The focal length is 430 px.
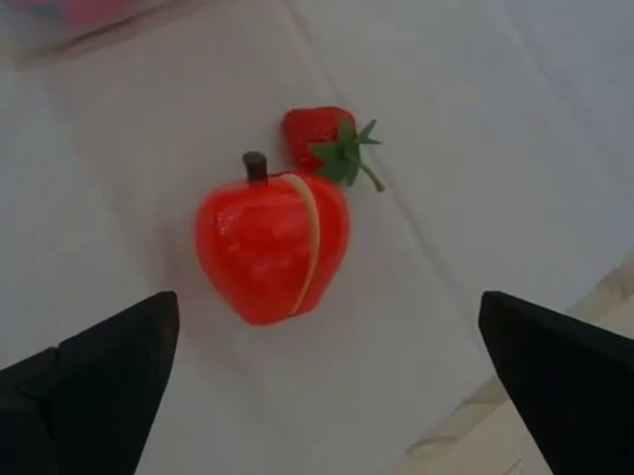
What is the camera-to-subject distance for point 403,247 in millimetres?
215

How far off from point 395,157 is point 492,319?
12.9 centimetres

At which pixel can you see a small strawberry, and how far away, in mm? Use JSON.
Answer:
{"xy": [322, 139], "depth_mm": 180}

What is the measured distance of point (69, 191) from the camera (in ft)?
0.558

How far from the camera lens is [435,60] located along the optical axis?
0.233m

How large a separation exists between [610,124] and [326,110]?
19.3cm

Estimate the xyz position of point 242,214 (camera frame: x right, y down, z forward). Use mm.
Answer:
(-26, -8, 147)

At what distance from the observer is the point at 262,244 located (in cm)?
14.7

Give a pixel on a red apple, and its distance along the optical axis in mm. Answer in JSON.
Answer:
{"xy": [270, 247], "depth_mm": 148}

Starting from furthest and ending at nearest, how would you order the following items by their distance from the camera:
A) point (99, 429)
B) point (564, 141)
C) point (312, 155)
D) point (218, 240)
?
point (564, 141) → point (312, 155) → point (218, 240) → point (99, 429)

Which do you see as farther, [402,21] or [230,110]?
[402,21]

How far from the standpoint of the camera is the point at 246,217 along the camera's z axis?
0.483 ft

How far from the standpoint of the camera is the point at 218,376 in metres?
0.181

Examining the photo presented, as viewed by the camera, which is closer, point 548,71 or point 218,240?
point 218,240

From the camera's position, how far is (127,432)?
0.079 metres

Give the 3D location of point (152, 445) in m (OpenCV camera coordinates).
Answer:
(-0.068, 0.085, 0.170)

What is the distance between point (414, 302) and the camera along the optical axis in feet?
0.702

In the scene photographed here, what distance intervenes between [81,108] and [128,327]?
134 mm

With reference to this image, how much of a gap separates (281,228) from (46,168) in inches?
4.08
